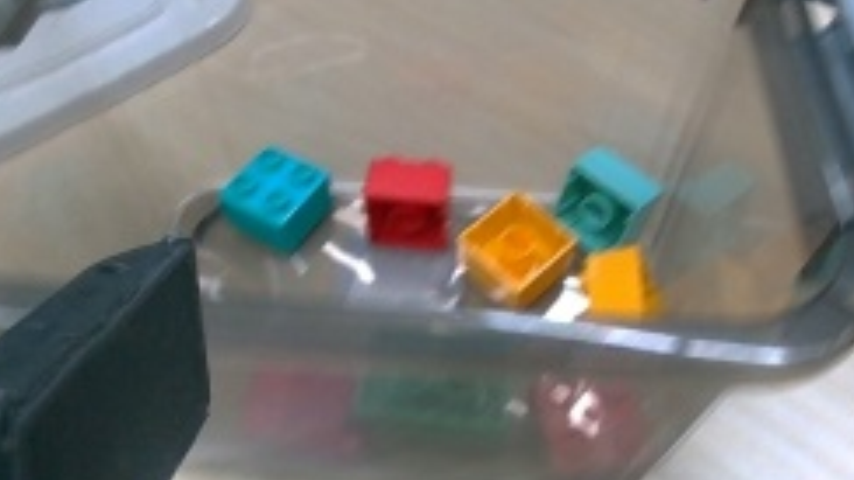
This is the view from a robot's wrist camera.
If a robot used the teal brick near (274, 201)'s position as its estimate of where the orange-yellow brick near (516, 247) is, which way would that estimate be off in the image, right or left?
(A) left (B) right
Answer: A
Which of the small red plastic brick near (411, 183) or the teal brick near (274, 201) could be slid right, as the camera sees it, without getting any closer to the other?
(A) the teal brick (B) the small red plastic brick
Answer: B
Turning the photo upside down by flipping it top to bottom, on which side would the red block near (589, 415) appear, left or right?
(A) left (B) right
Answer: B
Would pushing the small red plastic brick near (411, 183) to the left, as seen from the camera, move it toward the red block near (589, 415)?
(A) yes (B) no
Answer: B
For which would a laser rangefinder at the camera measure a longer light flight time: the red block near (589, 415) or the orange-yellow brick near (516, 247)?
(A) the red block (B) the orange-yellow brick
Answer: B
